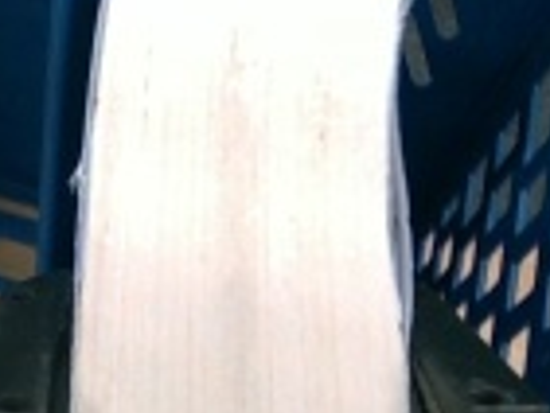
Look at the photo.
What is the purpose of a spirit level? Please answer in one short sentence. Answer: It shows whether a surface is horizontal or vertical.
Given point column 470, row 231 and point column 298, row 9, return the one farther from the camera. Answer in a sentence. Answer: My answer is point column 470, row 231.
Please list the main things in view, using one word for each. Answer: Book, basket, gripper
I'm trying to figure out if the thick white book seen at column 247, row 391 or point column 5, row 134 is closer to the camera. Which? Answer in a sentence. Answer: The thick white book seen at column 247, row 391 is nearer the lens.
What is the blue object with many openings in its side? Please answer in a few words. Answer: A plastic basket or crate
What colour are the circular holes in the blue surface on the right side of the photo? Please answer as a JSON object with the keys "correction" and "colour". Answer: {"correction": "The holes are diamond-shaped, not circular.", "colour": "Mostly pale tan or grey, from what shows through them"}
